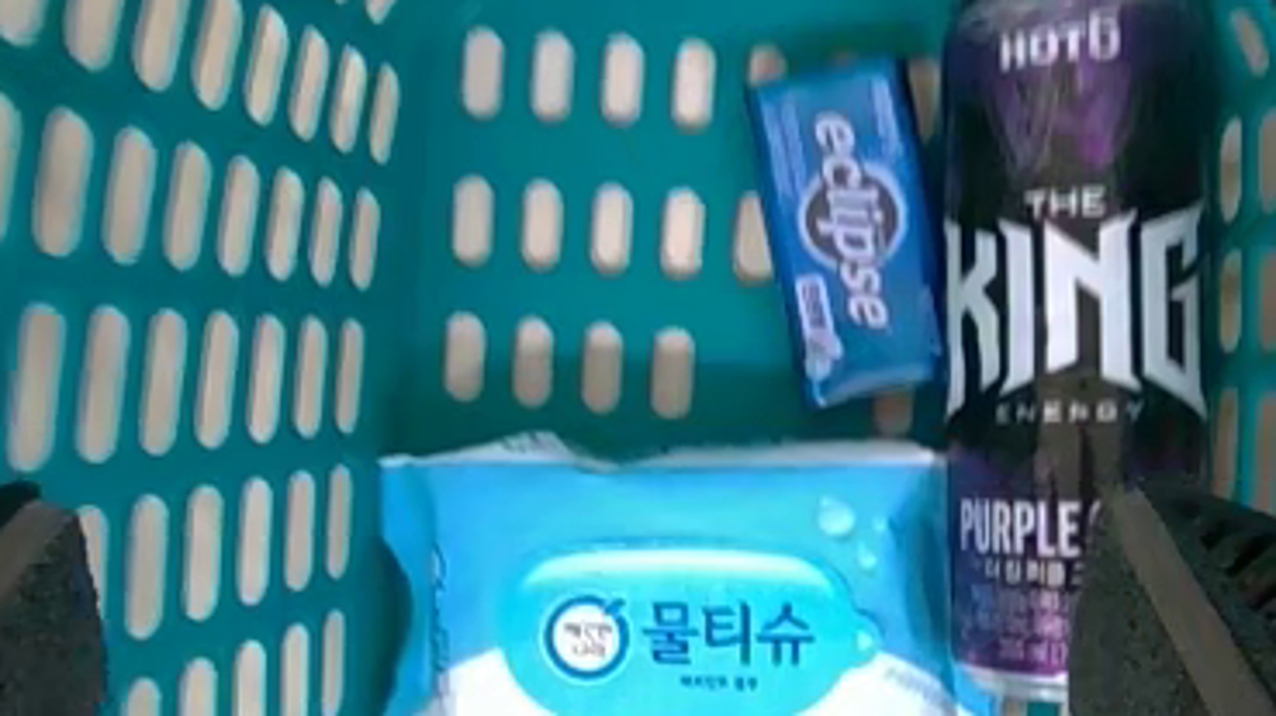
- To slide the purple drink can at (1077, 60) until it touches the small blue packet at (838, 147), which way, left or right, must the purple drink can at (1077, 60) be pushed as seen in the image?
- left
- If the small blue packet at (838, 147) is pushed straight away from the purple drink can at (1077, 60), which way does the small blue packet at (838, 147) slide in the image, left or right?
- left
